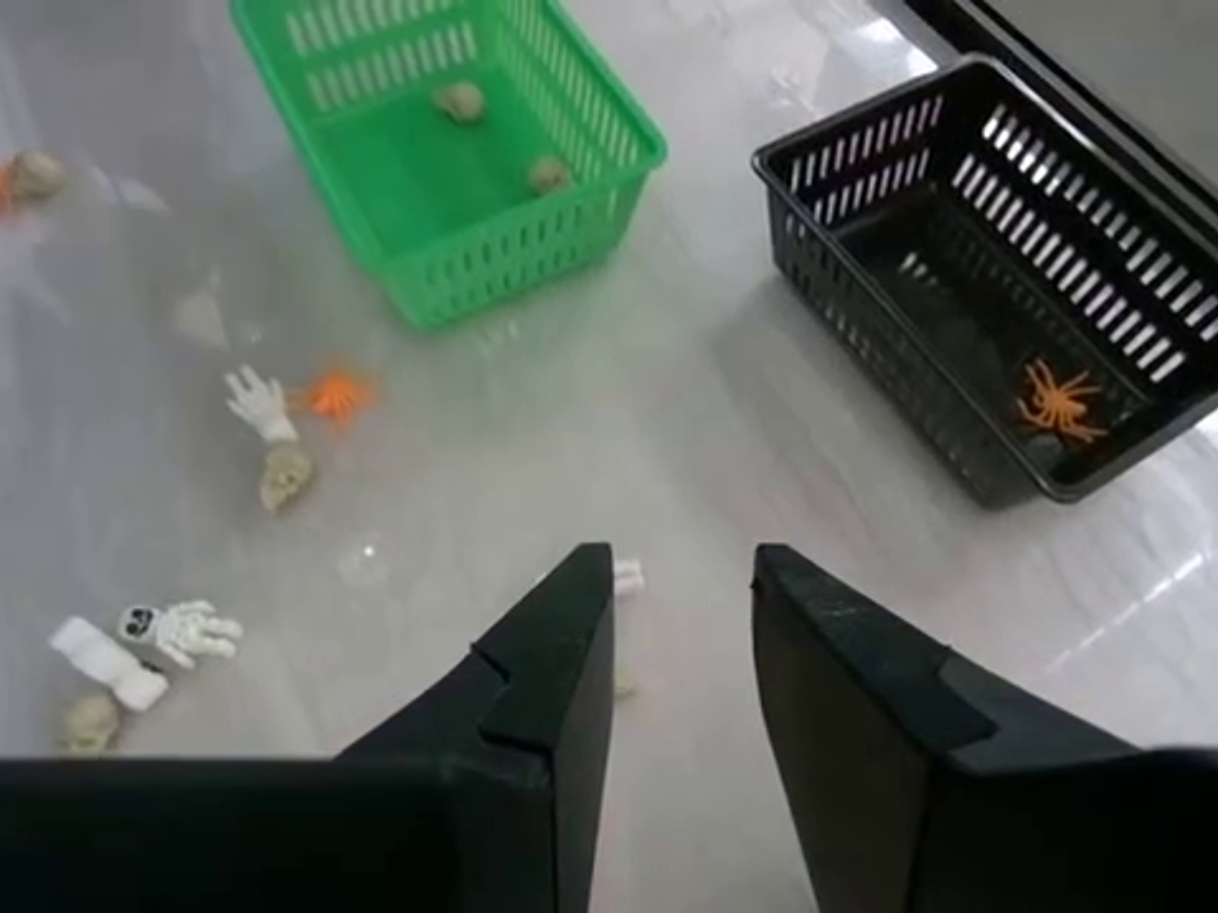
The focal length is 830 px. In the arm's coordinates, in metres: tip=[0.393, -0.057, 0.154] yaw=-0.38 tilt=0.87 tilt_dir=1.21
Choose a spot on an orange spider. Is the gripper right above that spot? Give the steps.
Orange spider: pixel (1059, 409)
Going straight down, the gripper lands at: (668, 769)
Offset right in the picture ≈ 0.146 m
Offset up in the picture ≈ 0.123 m
Picture right, in the arm's axes = (cos(yaw), sin(yaw)) = (cos(-0.38), sin(-0.38)) = (0.929, -0.371)
Picture up, in the arm's axes = (-sin(yaw), cos(yaw)) = (0.371, 0.929)
Move = offset right × picture right + offset up × picture up = 0.146 × (0.929, -0.371) + 0.123 × (0.371, 0.929) = (0.181, 0.060) m
New position = tip + move = (0.393, -0.057) + (0.181, 0.060) = (0.574, 0.003) m
Distance to move = √(0.181² + 0.060²) = 0.191 m
Lined up (within 0.02 m)? 0.191 ≥ 0.02, so no
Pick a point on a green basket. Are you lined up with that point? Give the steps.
Green basket: pixel (460, 239)
Going straight down, the gripper lands at: (668, 769)
Offset right in the picture ≈ -0.065 m
Offset up in the picture ≈ 0.155 m
Picture right, in the arm's axes = (cos(yaw), sin(yaw)) = (cos(-0.38), sin(-0.38)) = (0.929, -0.371)
Picture up, in the arm's axes = (-sin(yaw), cos(yaw)) = (0.371, 0.929)
Move = offset right × picture right + offset up × picture up = -0.065 × (0.929, -0.371) + 0.155 × (0.371, 0.929) = (-0.003, 0.168) m
New position = tip + move = (0.393, -0.057) + (-0.003, 0.168) = (0.390, 0.111) m
Distance to move = √((-0.003)² + 0.168²) = 0.168 m
Lined up (within 0.02 m)? 0.168 ≥ 0.02, so no
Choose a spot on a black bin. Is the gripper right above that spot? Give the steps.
Black bin: pixel (990, 262)
Going straight down, the gripper lands at: (668, 769)
Offset right in the picture ≈ 0.136 m
Offset up in the picture ≈ 0.193 m
Picture right, in the arm's axes = (cos(yaw), sin(yaw)) = (cos(-0.38), sin(-0.38)) = (0.929, -0.371)
Picture up, in the arm's axes = (-sin(yaw), cos(yaw)) = (0.371, 0.929)
Move = offset right × picture right + offset up × picture up = 0.136 × (0.929, -0.371) + 0.193 × (0.371, 0.929) = (0.198, 0.129) m
New position = tip + move = (0.393, -0.057) + (0.198, 0.129) = (0.591, 0.072) m
Distance to move = √(0.198² + 0.129²) = 0.236 m
Lined up (within 0.02 m)? 0.236 ≥ 0.02, so no
